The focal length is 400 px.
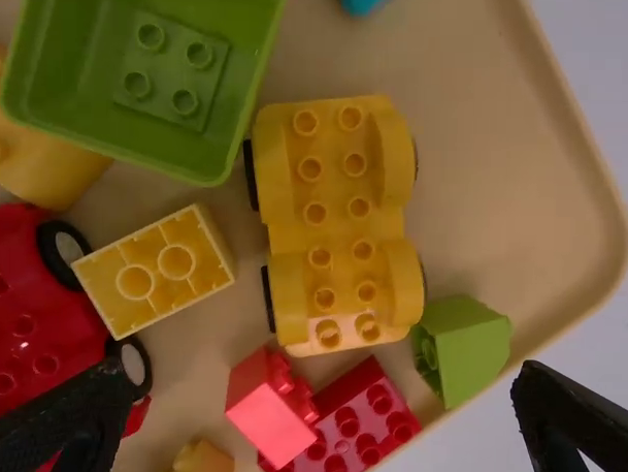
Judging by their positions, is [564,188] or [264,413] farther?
[564,188]

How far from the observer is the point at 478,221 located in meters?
0.180

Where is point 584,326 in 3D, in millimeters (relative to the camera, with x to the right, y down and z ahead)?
(134, 45, 197)

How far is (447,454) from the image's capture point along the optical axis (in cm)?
19.8

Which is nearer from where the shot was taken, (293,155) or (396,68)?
(293,155)

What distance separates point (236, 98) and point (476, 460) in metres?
0.204

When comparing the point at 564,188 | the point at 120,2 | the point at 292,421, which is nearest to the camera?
the point at 120,2

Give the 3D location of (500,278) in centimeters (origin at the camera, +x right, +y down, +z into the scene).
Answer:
(8.7, 2.0, 18.6)

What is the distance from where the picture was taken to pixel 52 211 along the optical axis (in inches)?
5.96

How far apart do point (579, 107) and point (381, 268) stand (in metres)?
0.113

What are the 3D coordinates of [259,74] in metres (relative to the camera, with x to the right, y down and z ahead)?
(-0.016, -0.046, 0.114)

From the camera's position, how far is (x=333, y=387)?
18.0 cm

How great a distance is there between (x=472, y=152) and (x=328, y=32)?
79mm

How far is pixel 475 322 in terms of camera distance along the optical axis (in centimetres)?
15.7

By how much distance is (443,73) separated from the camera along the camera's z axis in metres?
0.169

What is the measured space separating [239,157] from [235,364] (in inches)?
3.50

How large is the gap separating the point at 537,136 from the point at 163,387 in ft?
0.649

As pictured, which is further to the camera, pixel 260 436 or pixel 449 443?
pixel 449 443

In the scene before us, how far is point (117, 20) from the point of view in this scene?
13.1 cm

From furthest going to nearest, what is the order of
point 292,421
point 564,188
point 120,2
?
1. point 564,188
2. point 292,421
3. point 120,2

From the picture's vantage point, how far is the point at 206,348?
0.569 feet

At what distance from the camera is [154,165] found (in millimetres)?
116

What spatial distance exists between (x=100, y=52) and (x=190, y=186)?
55mm
